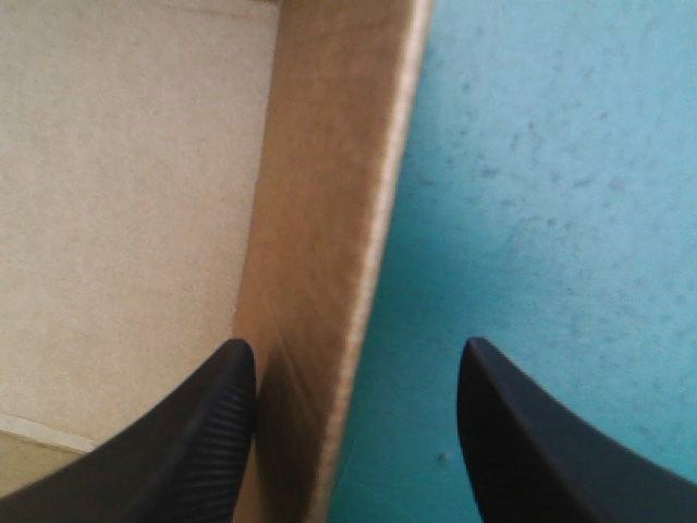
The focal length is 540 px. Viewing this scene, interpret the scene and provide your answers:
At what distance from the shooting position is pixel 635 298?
0.18 metres

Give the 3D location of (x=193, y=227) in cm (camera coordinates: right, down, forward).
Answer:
(-5.5, -0.3, 19.2)

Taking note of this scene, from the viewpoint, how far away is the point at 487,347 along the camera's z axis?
113 mm

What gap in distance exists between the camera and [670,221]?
17.4cm

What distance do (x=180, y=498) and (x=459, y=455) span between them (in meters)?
0.14

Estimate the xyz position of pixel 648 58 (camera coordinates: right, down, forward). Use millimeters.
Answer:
(94, -56, 170)

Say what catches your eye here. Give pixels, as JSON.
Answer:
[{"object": "wall", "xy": [316, 218]}]

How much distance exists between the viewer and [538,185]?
177 mm

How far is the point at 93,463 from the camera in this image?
73 millimetres

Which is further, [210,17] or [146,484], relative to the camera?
[210,17]

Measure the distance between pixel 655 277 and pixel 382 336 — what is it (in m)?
0.09

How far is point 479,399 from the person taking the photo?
4.09 inches

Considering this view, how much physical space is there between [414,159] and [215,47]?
3.04 inches

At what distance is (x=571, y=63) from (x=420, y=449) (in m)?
0.14

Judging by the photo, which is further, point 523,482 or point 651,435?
point 651,435

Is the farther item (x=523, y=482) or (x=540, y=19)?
(x=540, y=19)

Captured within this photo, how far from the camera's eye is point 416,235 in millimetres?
183

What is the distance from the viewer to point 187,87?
186 millimetres
